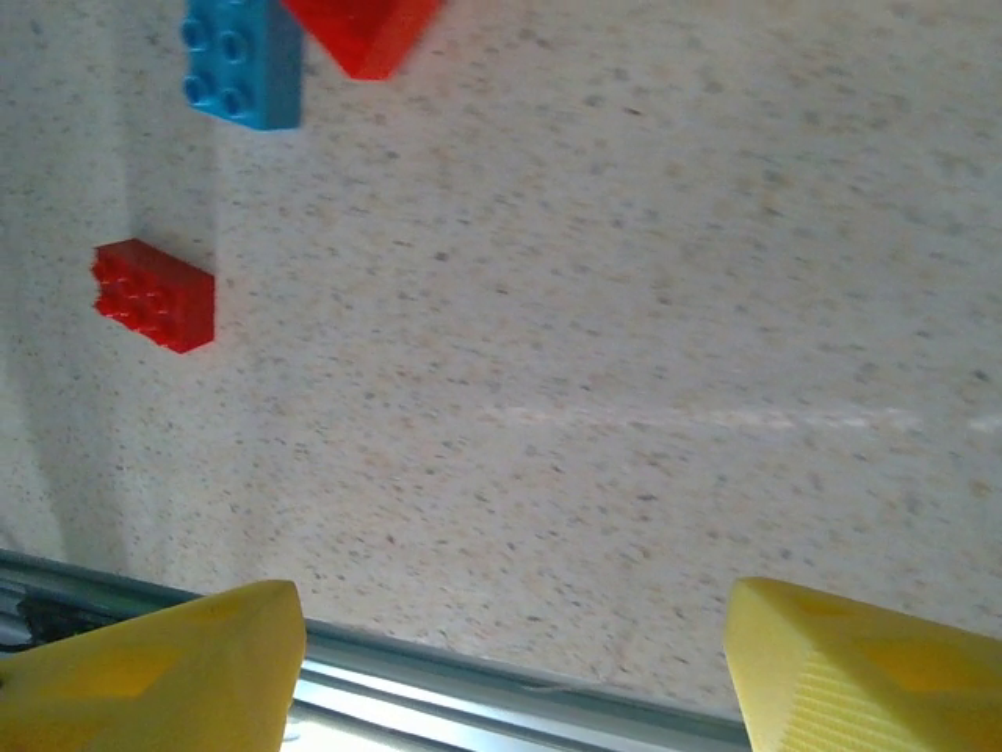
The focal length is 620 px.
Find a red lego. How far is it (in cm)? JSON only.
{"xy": [367, 35], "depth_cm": 16.6}
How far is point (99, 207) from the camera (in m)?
0.271
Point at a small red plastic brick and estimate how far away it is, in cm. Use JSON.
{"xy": [154, 293], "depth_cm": 24.6}
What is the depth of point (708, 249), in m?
0.175
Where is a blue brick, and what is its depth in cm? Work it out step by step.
Location: (245, 43)
Edges: (190, 65), (301, 65)
Apparent span = 301 - 190 = 111 px
Actual span ~ 3.5 cm
Depth = focal length * actual span / apparent span = 620 * 3.5 / 111 = 19.5 cm
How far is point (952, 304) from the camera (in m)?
0.156
